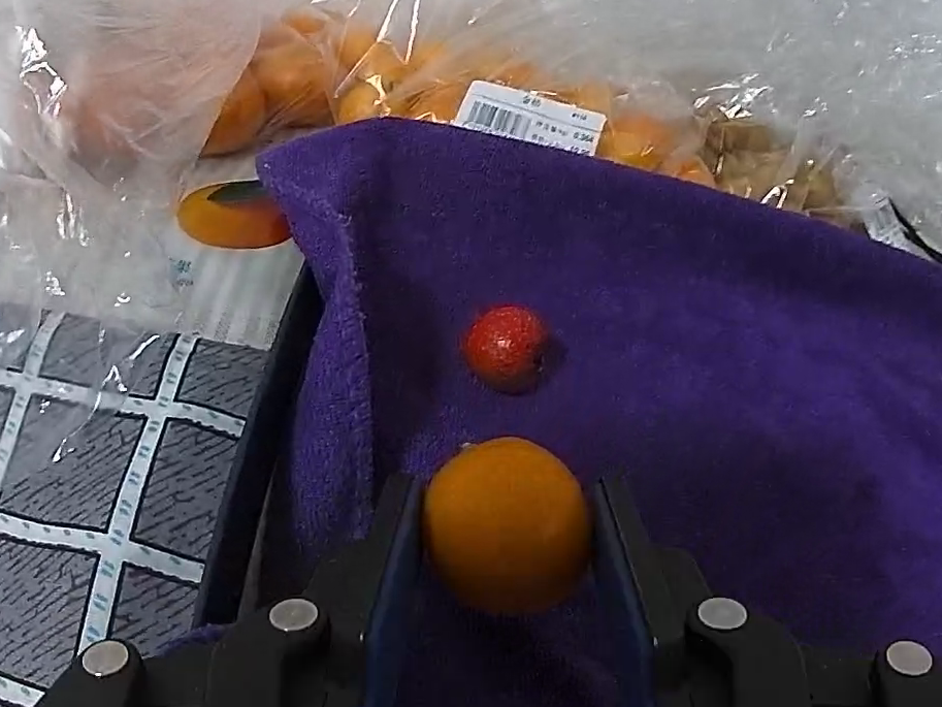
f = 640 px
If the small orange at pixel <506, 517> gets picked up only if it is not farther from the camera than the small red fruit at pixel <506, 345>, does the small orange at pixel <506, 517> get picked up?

Yes

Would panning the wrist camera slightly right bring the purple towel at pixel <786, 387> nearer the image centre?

Yes

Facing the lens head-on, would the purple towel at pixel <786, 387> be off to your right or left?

Left

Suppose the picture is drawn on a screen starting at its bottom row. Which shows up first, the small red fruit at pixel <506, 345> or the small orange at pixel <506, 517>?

The small orange

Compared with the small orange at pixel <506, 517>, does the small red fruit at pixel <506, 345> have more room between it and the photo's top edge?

No

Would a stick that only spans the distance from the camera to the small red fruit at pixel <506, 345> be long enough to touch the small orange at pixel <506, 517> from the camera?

Yes

